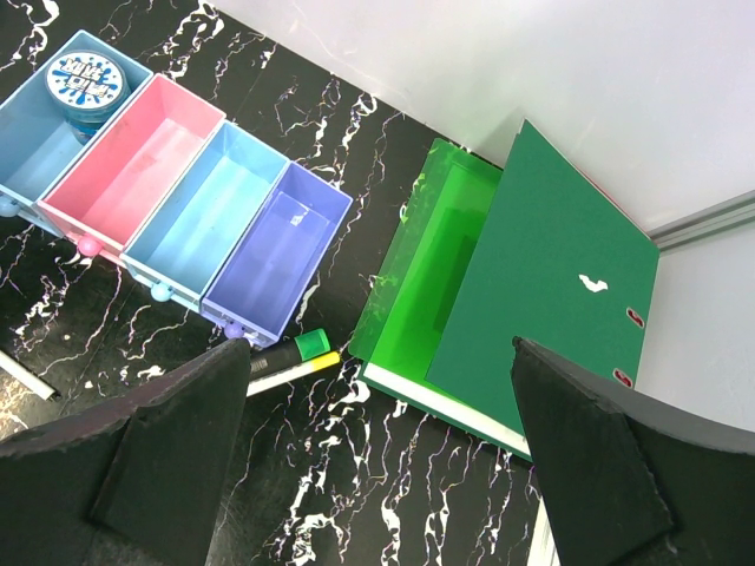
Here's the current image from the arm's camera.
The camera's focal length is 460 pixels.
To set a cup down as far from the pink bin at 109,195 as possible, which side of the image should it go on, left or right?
right
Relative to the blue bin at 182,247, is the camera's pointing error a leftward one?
no
